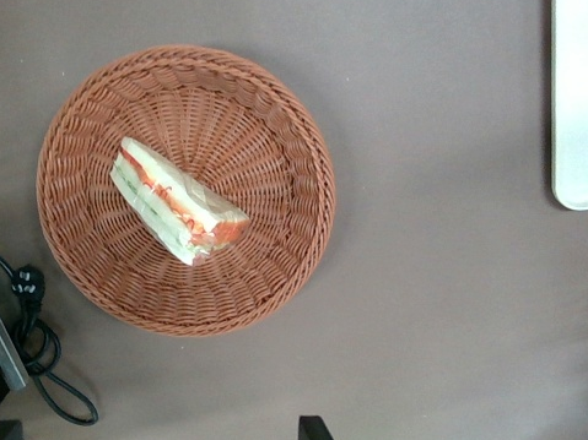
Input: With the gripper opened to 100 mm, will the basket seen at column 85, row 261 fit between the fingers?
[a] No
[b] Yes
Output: [a]
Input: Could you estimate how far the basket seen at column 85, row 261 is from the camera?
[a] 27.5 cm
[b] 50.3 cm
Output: [b]
